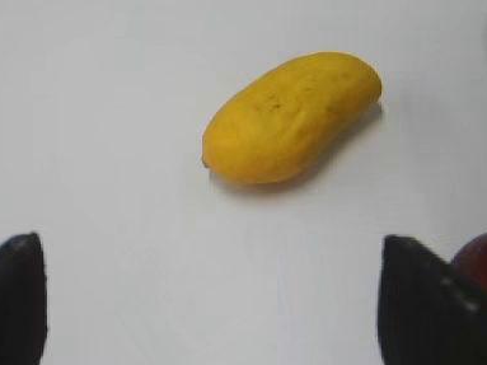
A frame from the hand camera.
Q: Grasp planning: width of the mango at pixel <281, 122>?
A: Best guess: 0.061 meters.
